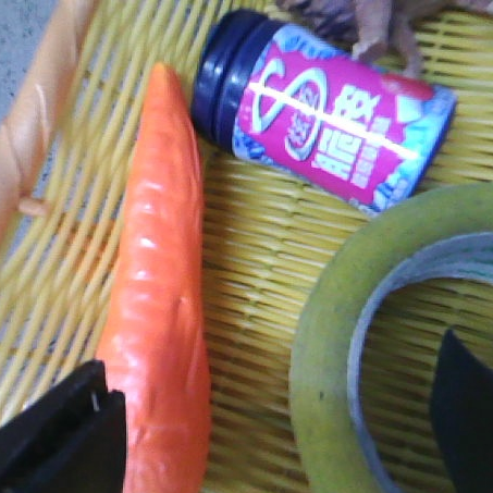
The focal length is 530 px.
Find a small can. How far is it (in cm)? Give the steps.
Location: (283, 98)
Edges: (200, 63), (430, 161)
Span in the image = √((430 - 200)² + (161 - 63)²) = 250 px
Real span ≈ 8.1 cm
Depth = focal length × real span / span in the image = 530 × 8.1 / 250 = 17.2 cm
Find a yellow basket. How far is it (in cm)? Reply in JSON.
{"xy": [12, 312], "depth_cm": 16.1}
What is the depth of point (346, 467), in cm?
13.2
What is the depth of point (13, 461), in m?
0.077
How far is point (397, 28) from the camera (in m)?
0.191
